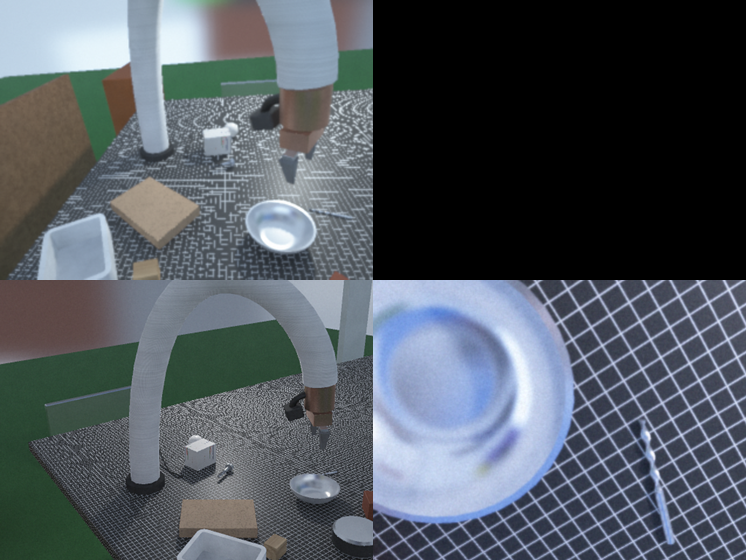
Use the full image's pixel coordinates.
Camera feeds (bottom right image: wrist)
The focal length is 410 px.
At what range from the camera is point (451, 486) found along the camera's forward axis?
0.566 feet

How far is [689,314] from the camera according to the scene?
17.4 centimetres

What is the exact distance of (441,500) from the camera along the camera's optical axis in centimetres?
16.8

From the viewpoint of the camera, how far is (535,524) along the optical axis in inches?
7.92

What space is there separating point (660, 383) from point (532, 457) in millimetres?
65

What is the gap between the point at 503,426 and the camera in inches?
6.95

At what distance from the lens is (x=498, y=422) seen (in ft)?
0.581

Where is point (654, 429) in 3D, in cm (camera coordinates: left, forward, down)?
(-4.3, 19.0, 0.4)

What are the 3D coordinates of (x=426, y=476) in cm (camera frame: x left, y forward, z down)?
(5.7, 17.4, 2.4)

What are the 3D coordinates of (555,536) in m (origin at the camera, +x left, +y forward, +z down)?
(0.002, 0.204, 0.057)

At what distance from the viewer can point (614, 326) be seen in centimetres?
17.3

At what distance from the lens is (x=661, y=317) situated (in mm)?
173

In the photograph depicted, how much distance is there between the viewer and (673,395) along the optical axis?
7.29 inches
